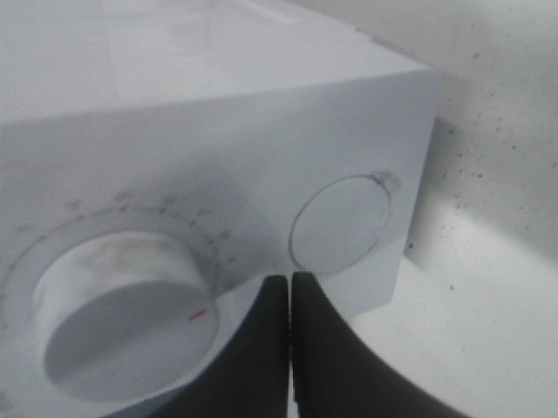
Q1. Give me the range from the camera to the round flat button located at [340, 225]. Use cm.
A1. 12.0 cm.

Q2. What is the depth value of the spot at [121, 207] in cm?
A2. 9.0 cm.

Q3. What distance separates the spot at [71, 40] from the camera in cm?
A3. 11.3 cm.

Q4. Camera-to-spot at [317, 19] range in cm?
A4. 16.9 cm.

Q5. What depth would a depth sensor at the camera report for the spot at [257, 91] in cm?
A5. 9.4 cm.

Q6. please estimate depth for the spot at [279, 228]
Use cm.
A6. 11.1 cm.

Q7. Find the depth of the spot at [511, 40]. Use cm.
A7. 11.6 cm.

